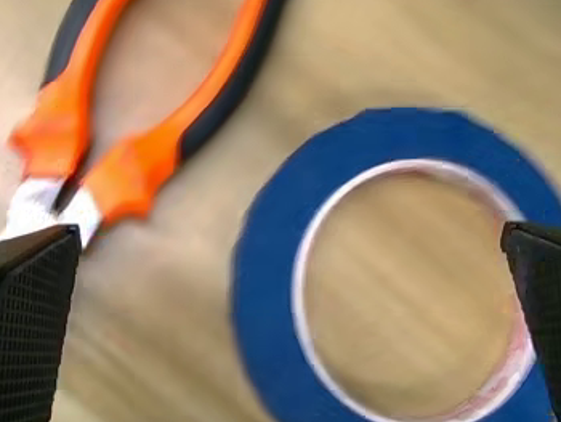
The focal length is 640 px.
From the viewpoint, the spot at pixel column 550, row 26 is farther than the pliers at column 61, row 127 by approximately 65 millimetres.
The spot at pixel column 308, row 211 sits 195 millimetres from the camera.
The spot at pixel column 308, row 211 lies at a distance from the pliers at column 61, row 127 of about 77 millimetres.
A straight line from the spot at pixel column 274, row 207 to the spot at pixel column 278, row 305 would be 29 millimetres long.
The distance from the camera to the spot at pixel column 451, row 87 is 221 millimetres.
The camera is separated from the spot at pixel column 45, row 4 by 187 millimetres.
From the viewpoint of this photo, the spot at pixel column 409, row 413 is 199 millimetres away.
